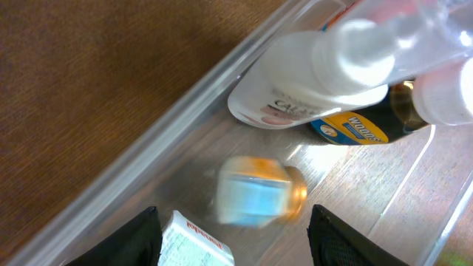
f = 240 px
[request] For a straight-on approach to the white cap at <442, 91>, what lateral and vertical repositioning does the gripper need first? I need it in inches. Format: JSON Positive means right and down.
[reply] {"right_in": 3.7, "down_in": -1.7}
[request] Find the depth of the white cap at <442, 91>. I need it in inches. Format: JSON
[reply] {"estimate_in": 4.2}
